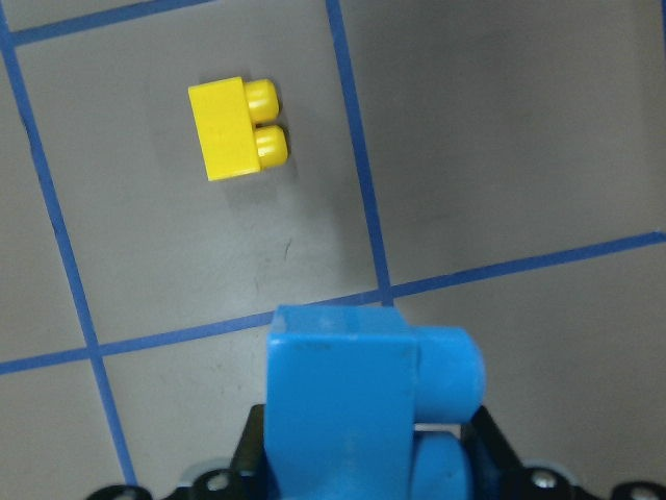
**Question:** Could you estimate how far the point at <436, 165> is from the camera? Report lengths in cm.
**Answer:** 36.8 centimeters

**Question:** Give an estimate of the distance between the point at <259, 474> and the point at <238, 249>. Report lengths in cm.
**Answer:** 27.1 centimeters

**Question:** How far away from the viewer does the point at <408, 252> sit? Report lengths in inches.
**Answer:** 14.9 inches

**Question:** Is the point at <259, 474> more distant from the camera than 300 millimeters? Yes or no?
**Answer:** No

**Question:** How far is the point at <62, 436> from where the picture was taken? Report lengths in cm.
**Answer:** 40.3 centimeters

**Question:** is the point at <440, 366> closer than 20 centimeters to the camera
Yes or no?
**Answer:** Yes

